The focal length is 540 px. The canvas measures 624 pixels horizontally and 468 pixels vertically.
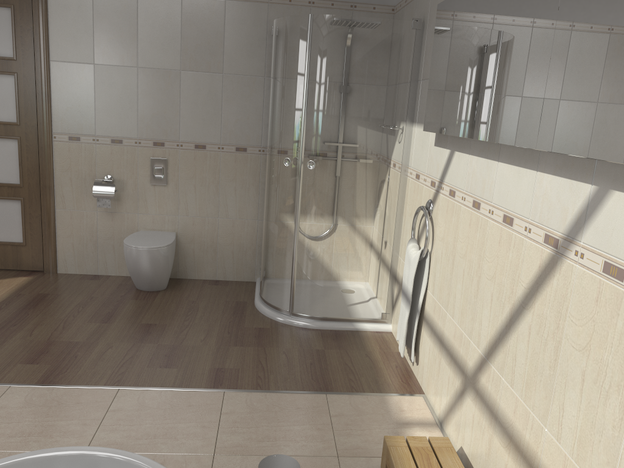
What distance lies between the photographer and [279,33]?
10.9 ft

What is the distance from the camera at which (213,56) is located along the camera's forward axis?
3888mm

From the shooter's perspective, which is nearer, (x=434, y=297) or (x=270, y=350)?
(x=434, y=297)

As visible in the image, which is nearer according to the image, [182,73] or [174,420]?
[174,420]

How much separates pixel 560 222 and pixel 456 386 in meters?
1.03

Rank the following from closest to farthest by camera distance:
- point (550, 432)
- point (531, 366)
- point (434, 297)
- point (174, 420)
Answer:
1. point (550, 432)
2. point (531, 366)
3. point (174, 420)
4. point (434, 297)

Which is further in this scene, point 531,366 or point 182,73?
point 182,73

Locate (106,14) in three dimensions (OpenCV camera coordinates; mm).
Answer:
(-1435, -1533, 3771)

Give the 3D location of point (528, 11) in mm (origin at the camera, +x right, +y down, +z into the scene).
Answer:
(663, -684, 1659)

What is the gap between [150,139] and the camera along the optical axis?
13.1 feet

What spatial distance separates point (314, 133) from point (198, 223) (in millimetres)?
1382

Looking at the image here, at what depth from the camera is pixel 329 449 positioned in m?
2.25

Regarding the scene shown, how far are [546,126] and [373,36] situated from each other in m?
1.82

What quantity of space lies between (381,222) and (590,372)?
6.68 feet

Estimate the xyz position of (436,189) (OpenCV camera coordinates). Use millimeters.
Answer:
(628, -224, 2738)

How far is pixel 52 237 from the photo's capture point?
4083 millimetres

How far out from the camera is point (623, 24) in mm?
1202

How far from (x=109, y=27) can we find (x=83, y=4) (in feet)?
0.74

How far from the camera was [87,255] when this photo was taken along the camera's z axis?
163 inches

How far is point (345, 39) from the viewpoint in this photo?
3098mm

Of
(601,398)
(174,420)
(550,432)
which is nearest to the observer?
(601,398)

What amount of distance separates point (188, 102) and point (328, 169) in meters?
1.34

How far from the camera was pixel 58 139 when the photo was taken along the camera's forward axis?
3939mm
